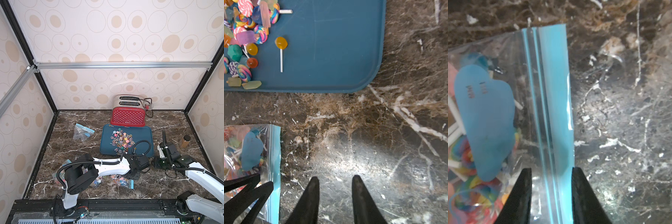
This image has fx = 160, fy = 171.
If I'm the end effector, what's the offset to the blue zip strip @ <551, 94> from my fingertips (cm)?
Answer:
0.1cm right, 4.1cm up, 2.3cm forward.
